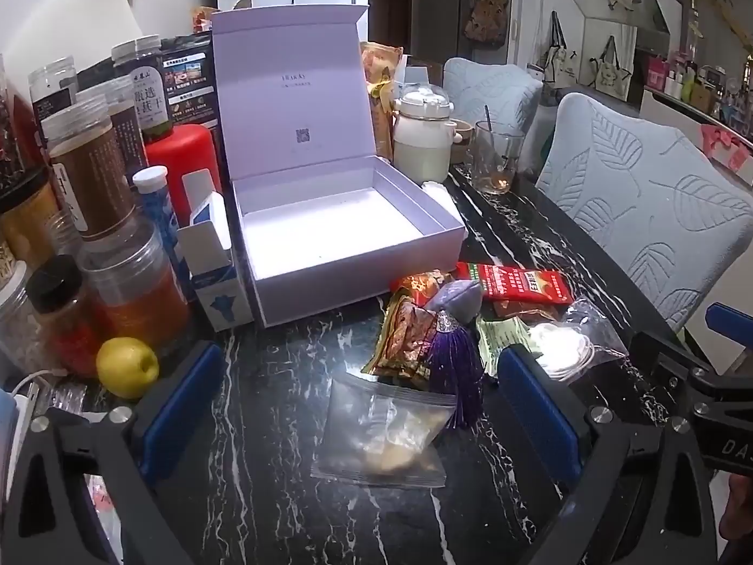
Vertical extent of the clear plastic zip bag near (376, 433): 4 centimetres.
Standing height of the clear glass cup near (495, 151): 11 centimetres.
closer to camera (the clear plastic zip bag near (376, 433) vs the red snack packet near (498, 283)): The clear plastic zip bag.
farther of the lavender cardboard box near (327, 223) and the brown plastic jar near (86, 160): The lavender cardboard box.
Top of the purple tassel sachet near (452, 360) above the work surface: 5 centimetres.
